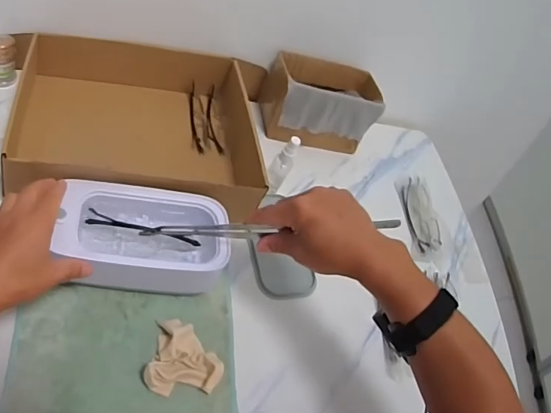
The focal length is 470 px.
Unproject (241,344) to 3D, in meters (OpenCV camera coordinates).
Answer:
(-0.031, 0.162, 0.535)

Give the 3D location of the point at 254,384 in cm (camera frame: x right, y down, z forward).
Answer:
(-1.1, 20.3, 51.1)

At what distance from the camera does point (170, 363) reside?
468mm

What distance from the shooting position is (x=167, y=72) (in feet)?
2.31

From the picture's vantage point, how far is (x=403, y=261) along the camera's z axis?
42.2 cm

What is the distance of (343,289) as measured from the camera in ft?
2.12

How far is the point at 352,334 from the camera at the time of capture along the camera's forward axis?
0.61 meters

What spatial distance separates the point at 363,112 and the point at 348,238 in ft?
1.21

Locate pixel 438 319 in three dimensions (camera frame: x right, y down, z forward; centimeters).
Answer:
(15.2, 10.1, 39.1)

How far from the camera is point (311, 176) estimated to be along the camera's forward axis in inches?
29.28

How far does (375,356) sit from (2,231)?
1.592 ft

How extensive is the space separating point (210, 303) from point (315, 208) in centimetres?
18.9

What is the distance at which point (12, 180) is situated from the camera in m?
0.47

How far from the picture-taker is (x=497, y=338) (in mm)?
706

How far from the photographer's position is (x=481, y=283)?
77.8 cm

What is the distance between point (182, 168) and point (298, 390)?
0.34m
